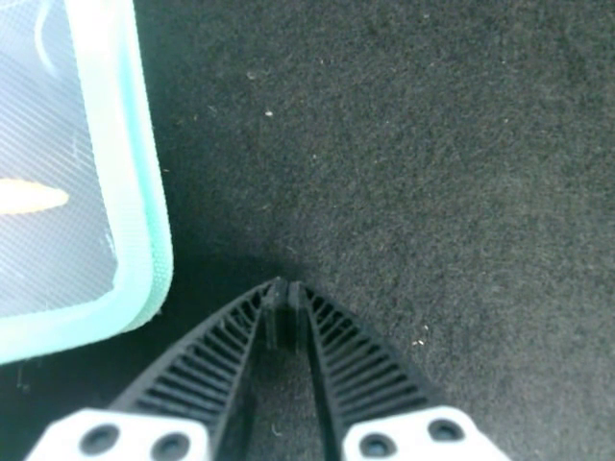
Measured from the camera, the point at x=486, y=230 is 5.6 in away.
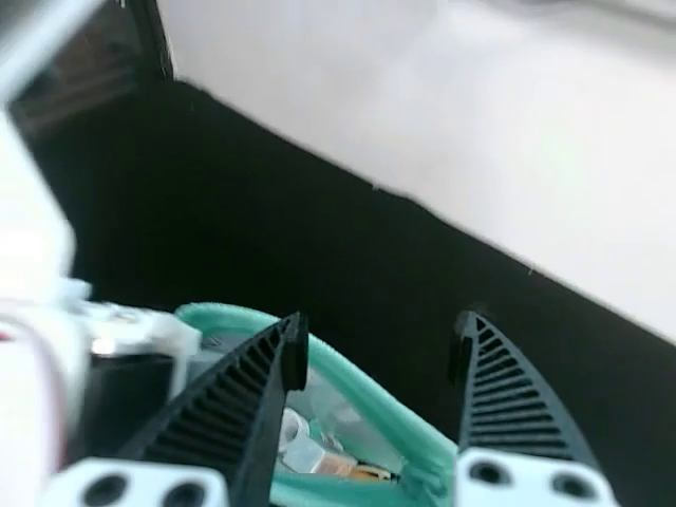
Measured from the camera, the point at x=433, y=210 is 19.4 in away.
